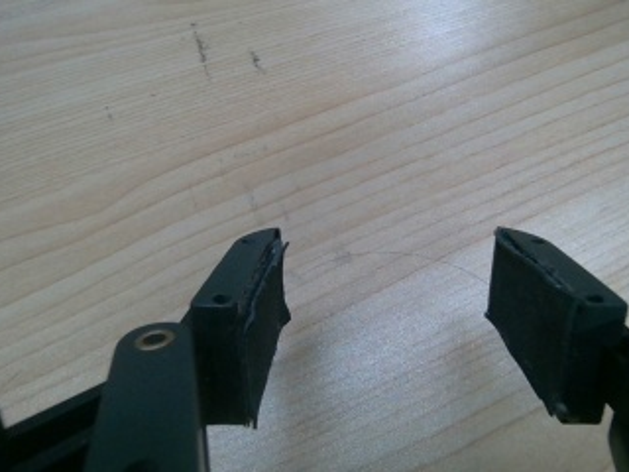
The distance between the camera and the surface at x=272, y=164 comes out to 0.158m.
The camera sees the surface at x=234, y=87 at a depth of 0.179m.
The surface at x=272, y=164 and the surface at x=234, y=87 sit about 0.045m from each other.
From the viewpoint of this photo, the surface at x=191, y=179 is 0.158m away.
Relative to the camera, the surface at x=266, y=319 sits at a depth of 0.085m.
